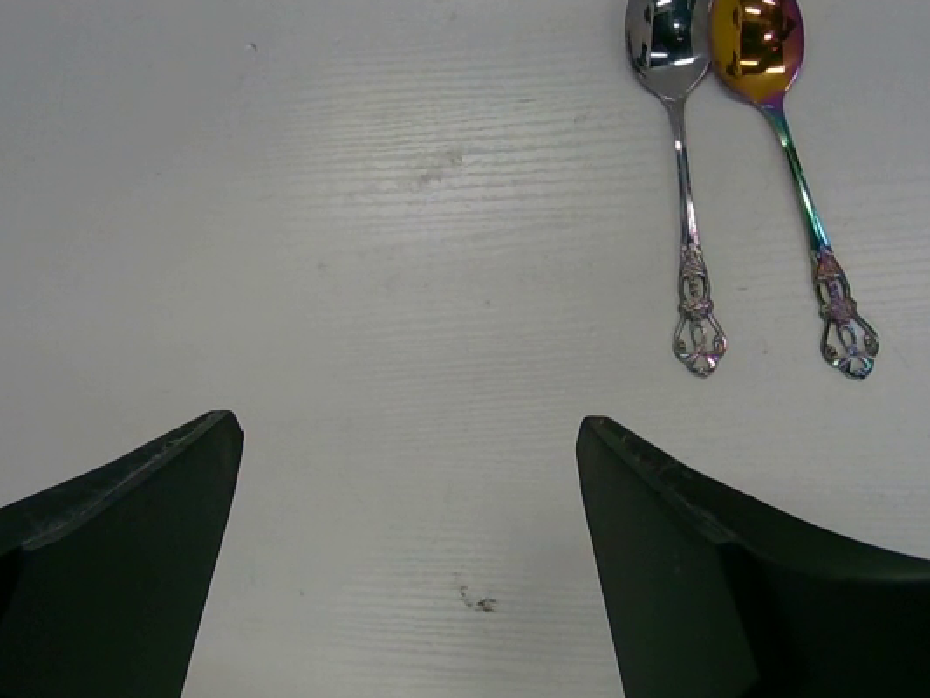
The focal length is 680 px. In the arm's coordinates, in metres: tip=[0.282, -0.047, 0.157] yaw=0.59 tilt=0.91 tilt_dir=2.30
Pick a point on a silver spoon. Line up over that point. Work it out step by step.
Silver spoon: at (681, 131)
Spot straight below the gripper: (478, 395)
Error right in the picture: about 0.081 m
Error up in the picture: about 0.107 m
Picture right, in the arm's axes = (cos(yaw), sin(yaw)) = (cos(0.59), sin(0.59)) = (0.831, 0.556)
Picture up, in the arm's axes = (-sin(yaw), cos(yaw)) = (-0.556, 0.831)
Move = error right * picture right + error up * picture up = 0.081 * (0.831, 0.556) + 0.107 * (-0.556, 0.831) = (0.008, 0.134) m
Target = tip + move = (0.282, -0.047) + (0.008, 0.134) = (0.290, 0.087) m
Distance to move = sqrt(0.008^2 + 0.134^2) = 0.134 m
Lined up before moving (within 0.02 m)? 0.134 >= 0.02, so no
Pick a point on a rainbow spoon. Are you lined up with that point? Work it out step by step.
Rainbow spoon: at (784, 140)
Spot straight below the gripper: (478, 395)
Error right in the picture: about 0.120 m
Error up in the picture: about 0.102 m
Picture right, in the arm's axes = (cos(yaw), sin(yaw)) = (cos(0.59), sin(0.59)) = (0.831, 0.556)
Picture up, in the arm's axes = (-sin(yaw), cos(yaw)) = (-0.556, 0.831)
Move = error right * picture right + error up * picture up = 0.120 * (0.831, 0.556) + 0.102 * (-0.556, 0.831) = (0.043, 0.151) m
Target = tip + move = (0.282, -0.047) + (0.043, 0.151) = (0.325, 0.104) m
Distance to move = sqrt(0.043^2 + 0.151^2) = 0.157 m
Lined up (within 0.02 m)? 0.157 >= 0.02, so no
